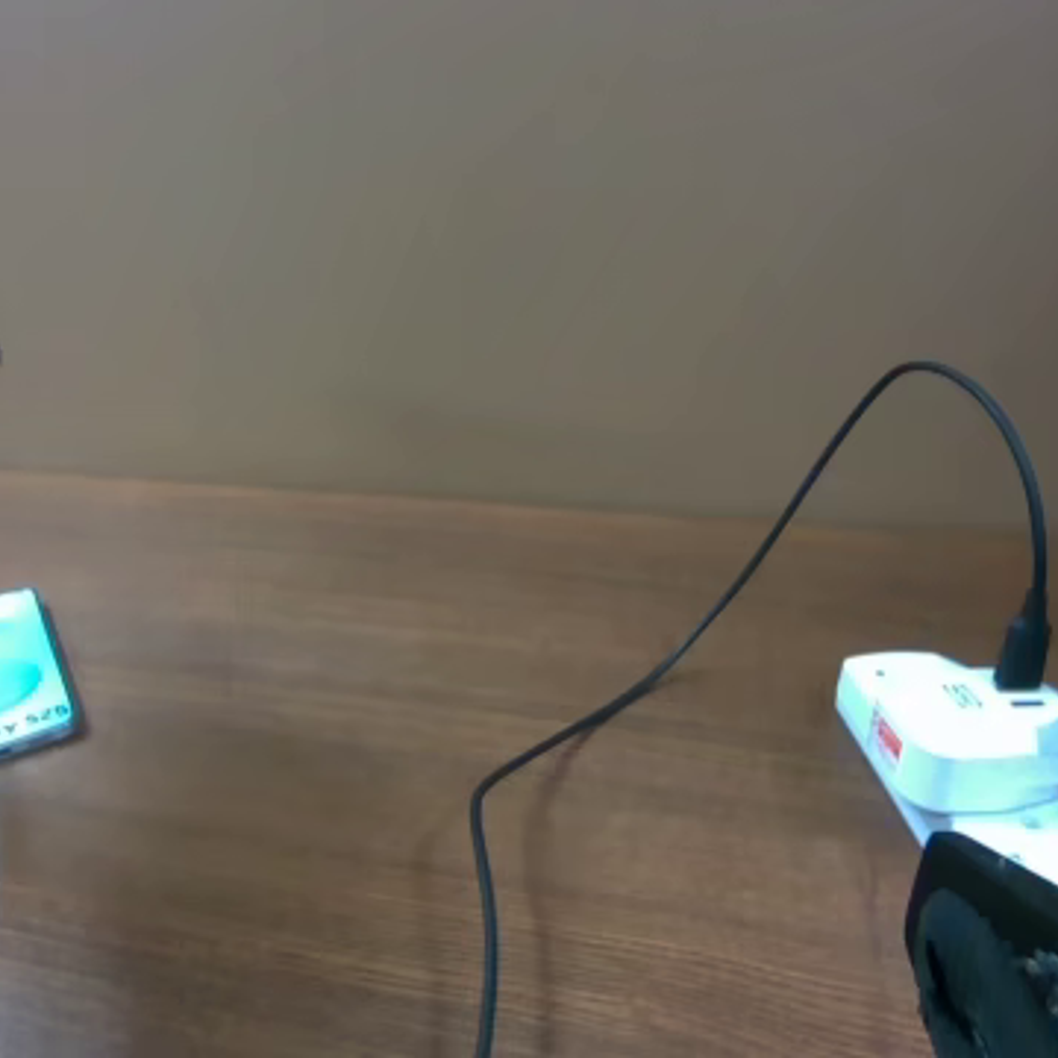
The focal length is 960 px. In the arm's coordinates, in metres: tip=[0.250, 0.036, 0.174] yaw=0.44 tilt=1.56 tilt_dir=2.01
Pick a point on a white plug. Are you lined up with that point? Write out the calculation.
White plug: pixel (974, 747)
Spot straight below the gripper: below the picture
Offset right in the picture ≈ 0.170 m
Offset up in the picture ≈ 0.185 m
Picture right, in the arm's axes = (cos(yaw), sin(yaw)) = (cos(0.44), sin(0.44)) = (0.905, 0.426)
Picture up, in the arm's axes = (-sin(yaw), cos(yaw)) = (-0.426, 0.905)
Move = offset right * picture right + offset up * picture up = 0.170 * (0.905, 0.426) + 0.185 * (-0.426, 0.905) = (0.075, 0.240) m
New position = tip + move = (0.250, 0.036) + (0.075, 0.240) = (0.325, 0.276) m
Length of the move = sqrt(0.075^2 + 0.240^2) = 0.251 m
Lined up (within 0.02 m)? 0.251 >= 0.02, so no
